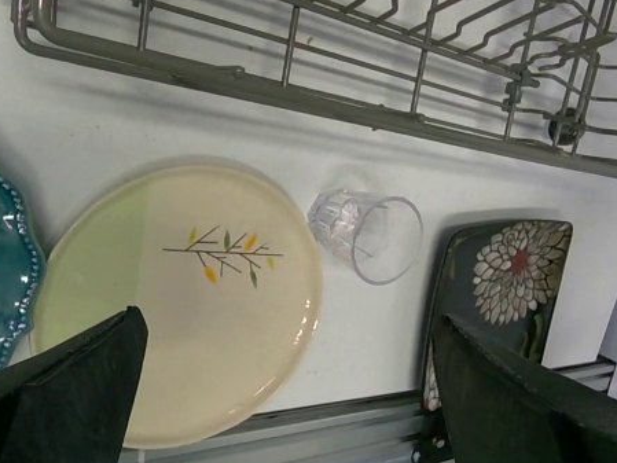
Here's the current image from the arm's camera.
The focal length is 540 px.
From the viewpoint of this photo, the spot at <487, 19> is 45.4 centimeters away.
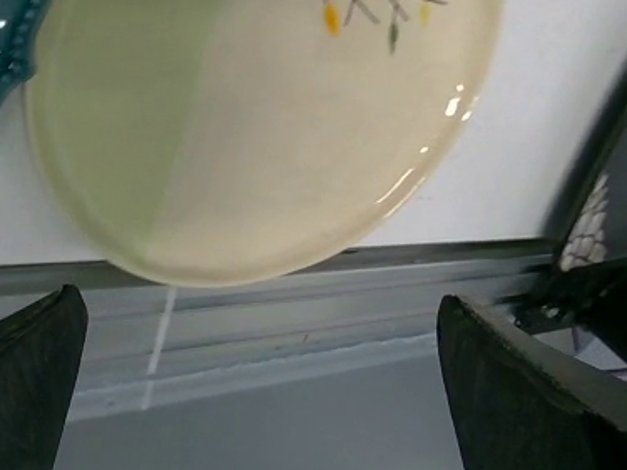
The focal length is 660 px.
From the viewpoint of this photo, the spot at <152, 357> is 34.0 centimeters away.
